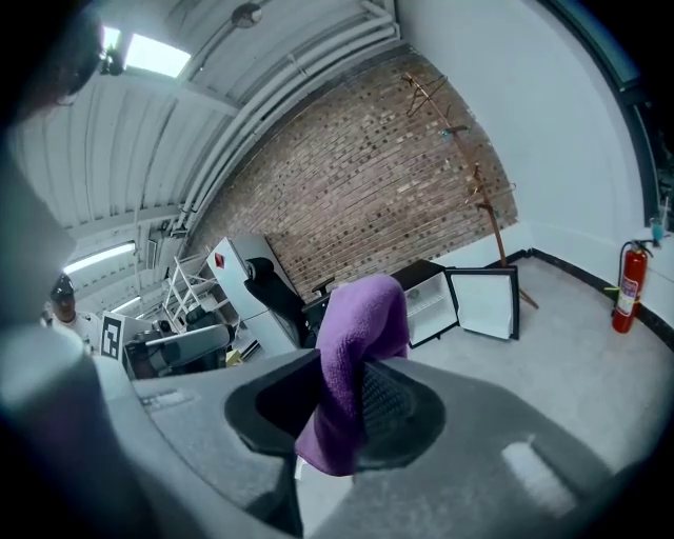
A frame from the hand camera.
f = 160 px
the point at <298, 204> depth value: 5 feet
closer to camera (the cloth vs the point at <199, 238>): The cloth
